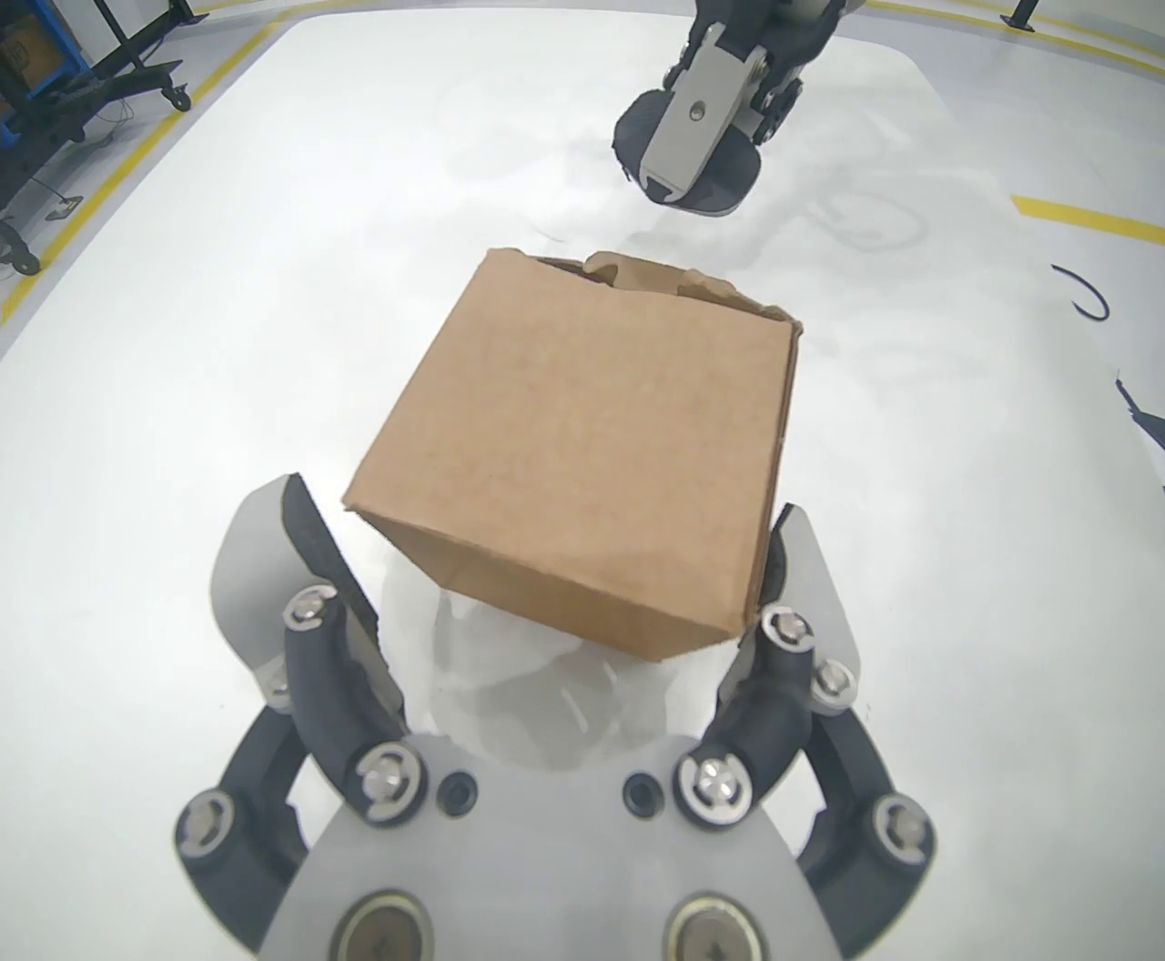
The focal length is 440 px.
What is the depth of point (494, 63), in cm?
33.6
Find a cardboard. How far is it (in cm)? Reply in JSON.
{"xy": [576, 459], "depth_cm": 9.3}
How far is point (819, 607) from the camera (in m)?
0.087
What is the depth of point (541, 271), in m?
0.117
